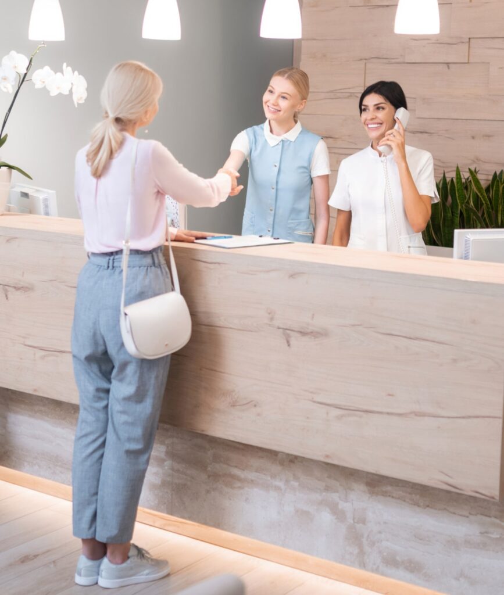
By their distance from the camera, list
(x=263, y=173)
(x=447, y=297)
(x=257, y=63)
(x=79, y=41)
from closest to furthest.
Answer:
(x=447, y=297)
(x=263, y=173)
(x=79, y=41)
(x=257, y=63)

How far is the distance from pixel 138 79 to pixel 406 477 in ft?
4.18

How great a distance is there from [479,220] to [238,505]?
2604mm

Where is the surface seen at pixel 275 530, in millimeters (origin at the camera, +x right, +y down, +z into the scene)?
(74, 721, 2629)

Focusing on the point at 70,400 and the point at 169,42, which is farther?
the point at 169,42

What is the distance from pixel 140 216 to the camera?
7.62 ft

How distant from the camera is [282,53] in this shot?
6.11m

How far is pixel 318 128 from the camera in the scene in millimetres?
5594

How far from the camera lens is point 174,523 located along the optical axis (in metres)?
2.89

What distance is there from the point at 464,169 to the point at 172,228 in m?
3.04

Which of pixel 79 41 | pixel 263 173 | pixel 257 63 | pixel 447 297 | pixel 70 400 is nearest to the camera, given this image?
pixel 447 297

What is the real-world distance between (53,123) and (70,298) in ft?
6.53

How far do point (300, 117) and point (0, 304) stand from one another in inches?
126

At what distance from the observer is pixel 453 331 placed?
208cm

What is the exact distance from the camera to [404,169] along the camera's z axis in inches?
117

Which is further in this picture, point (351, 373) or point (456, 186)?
point (456, 186)

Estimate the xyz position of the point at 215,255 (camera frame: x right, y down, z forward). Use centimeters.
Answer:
(-10, -12, 243)

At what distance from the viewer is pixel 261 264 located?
7.70 ft

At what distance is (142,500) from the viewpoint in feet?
9.69

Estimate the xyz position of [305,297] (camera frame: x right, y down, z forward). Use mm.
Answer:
(144, -1, 2287)

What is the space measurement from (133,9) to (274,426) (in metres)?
3.28

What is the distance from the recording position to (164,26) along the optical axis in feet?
10.4

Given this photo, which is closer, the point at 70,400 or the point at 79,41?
the point at 70,400
